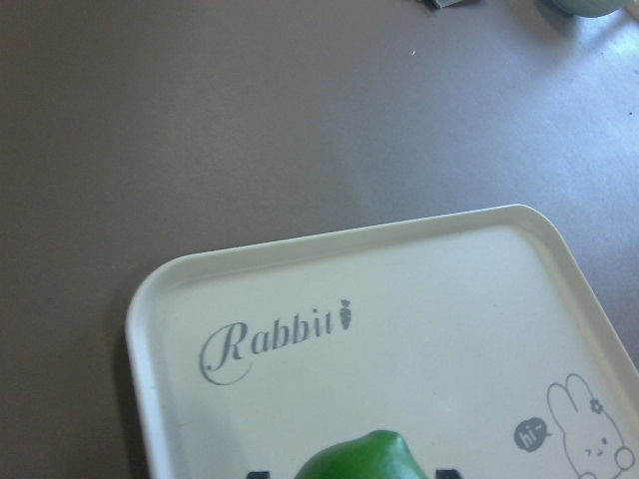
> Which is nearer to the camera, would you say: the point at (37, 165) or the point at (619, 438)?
point at (37, 165)
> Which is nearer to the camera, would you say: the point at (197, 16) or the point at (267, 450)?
point at (267, 450)
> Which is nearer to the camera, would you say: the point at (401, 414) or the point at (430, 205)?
point at (401, 414)
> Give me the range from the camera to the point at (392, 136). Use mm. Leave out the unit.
343
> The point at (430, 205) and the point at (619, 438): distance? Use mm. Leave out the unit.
192
